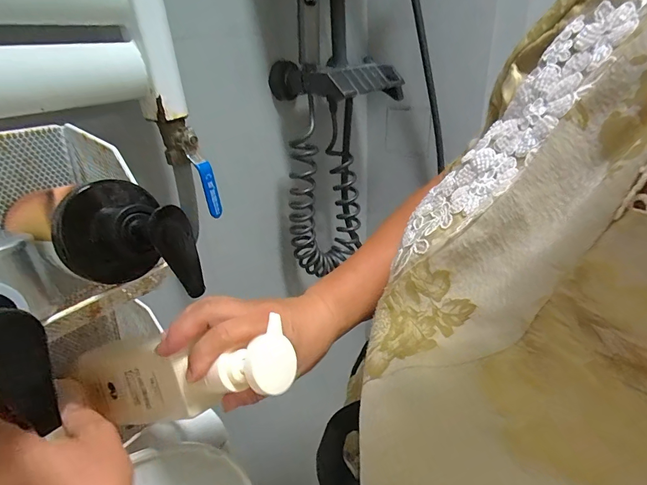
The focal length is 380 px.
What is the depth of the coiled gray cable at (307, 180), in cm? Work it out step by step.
Endpoints: (310, 94), (316, 276)
Actual span ≈ 32.9 cm
Span in pixels = √((316 − 310)² + (276 − 94)²) = 182 px
Distance from the camera = focal length × actual span ÷ span in pixels = 380 × 32.9 ÷ 182 = 68.7 cm
